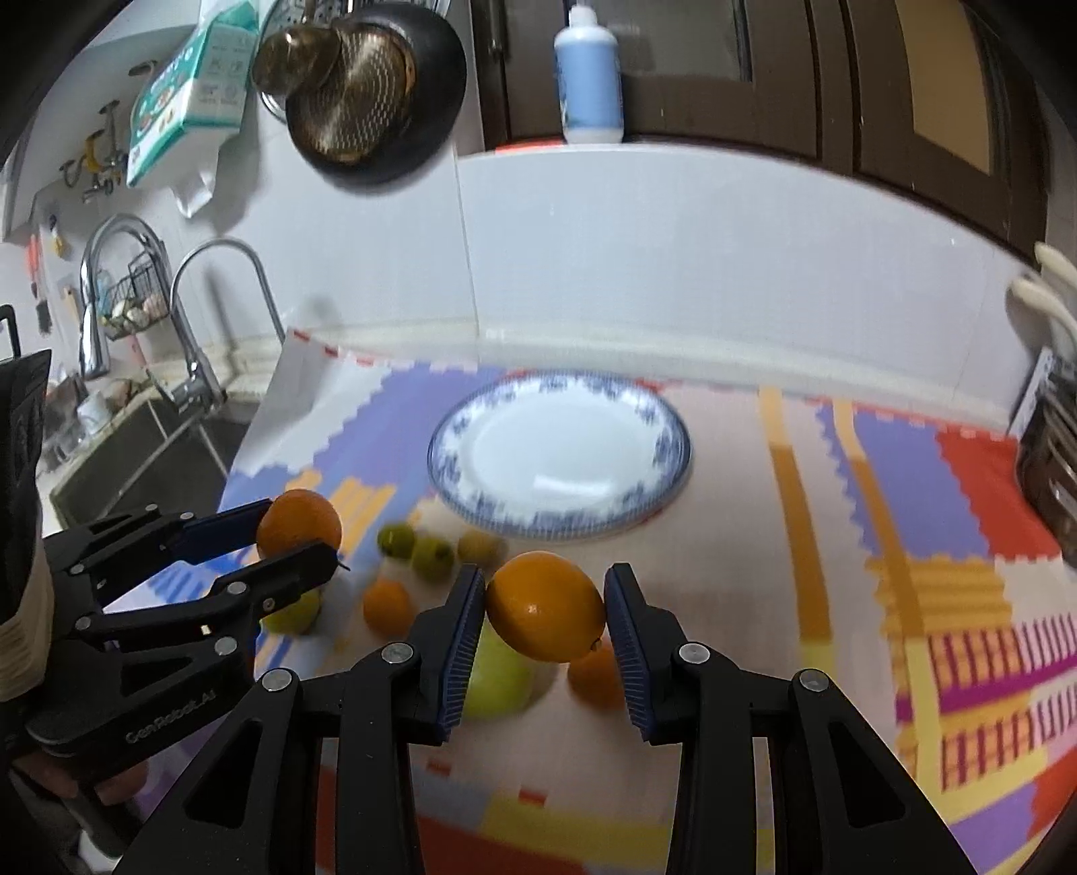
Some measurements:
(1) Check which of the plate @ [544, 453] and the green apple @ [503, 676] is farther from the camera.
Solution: I'd go with the plate.
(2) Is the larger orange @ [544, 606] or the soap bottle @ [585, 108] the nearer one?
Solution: The larger orange is in front.
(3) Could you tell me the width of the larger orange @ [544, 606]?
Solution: About 3.5 centimeters across.
